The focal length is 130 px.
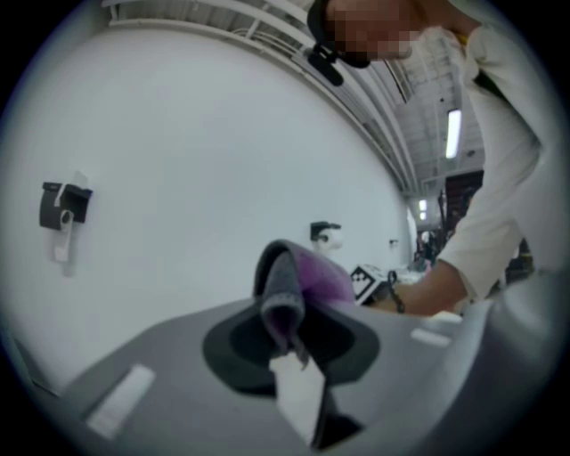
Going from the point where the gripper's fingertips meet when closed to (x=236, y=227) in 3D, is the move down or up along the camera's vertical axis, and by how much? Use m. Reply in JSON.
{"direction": "up", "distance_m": 0.057}

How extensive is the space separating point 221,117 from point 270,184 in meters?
0.40

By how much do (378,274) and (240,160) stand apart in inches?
23.68

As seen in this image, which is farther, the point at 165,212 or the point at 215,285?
the point at 215,285

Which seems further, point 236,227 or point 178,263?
point 236,227

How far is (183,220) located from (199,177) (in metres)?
0.17

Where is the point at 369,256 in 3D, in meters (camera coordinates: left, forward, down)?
(-0.822, 1.180, 0.272)

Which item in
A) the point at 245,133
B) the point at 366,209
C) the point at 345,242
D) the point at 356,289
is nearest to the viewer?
the point at 356,289

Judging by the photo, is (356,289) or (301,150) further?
(301,150)

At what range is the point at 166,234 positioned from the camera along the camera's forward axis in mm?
347

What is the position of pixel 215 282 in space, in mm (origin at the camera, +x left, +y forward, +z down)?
(247, 424, 193)

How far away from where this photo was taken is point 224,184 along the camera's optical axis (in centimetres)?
47.2

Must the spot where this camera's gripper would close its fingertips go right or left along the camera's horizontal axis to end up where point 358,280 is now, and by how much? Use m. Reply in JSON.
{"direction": "right", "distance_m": 0.128}

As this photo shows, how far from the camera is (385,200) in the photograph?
5.790 ft

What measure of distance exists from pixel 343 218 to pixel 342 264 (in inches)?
12.88

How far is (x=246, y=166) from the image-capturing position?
1.732ft

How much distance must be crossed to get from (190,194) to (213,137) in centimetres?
26.3

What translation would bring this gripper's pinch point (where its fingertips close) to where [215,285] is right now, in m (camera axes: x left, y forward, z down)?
(0.255, 0.313, 0.149)

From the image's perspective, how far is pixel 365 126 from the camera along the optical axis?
1.47 meters

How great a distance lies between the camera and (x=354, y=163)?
1.20 meters

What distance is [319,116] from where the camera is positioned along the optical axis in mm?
928

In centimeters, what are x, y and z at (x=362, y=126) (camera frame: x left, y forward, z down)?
(-96.6, 131.6, -128.9)

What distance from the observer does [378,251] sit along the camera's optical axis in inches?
54.35

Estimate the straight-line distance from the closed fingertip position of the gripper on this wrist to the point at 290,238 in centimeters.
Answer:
52.5

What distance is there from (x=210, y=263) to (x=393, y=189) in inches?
130.88

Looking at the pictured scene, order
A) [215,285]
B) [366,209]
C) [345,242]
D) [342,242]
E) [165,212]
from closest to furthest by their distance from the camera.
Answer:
1. [165,212]
2. [215,285]
3. [342,242]
4. [345,242]
5. [366,209]

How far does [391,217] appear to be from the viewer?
1.93m
